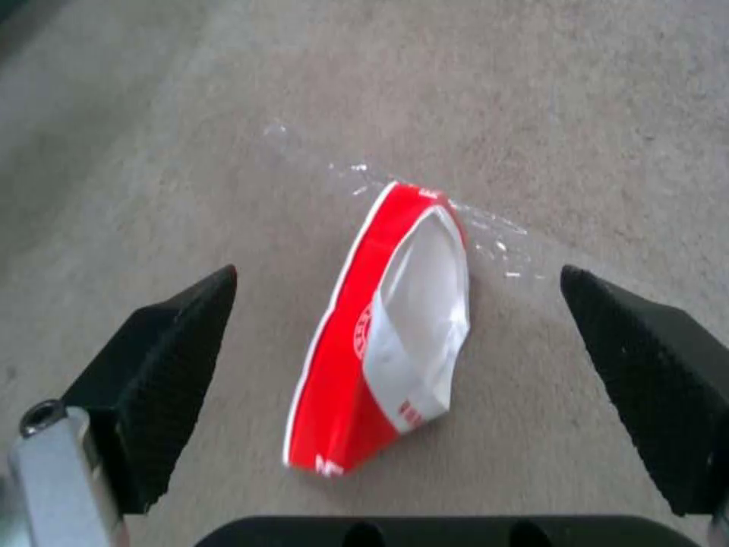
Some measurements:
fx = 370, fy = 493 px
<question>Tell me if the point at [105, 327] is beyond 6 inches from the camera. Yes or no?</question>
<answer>yes</answer>
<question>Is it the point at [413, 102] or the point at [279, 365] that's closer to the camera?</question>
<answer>the point at [279, 365]</answer>
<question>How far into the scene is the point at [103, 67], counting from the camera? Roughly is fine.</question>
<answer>16 inches</answer>
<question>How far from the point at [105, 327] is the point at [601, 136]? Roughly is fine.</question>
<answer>16 inches</answer>
